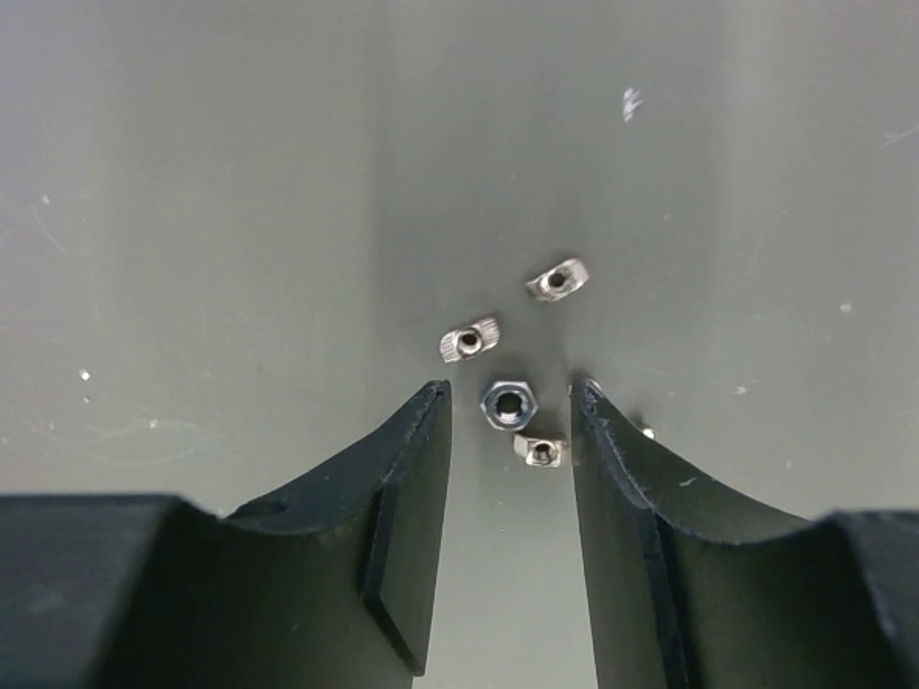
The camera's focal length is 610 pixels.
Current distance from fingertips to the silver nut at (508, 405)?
1.3 cm
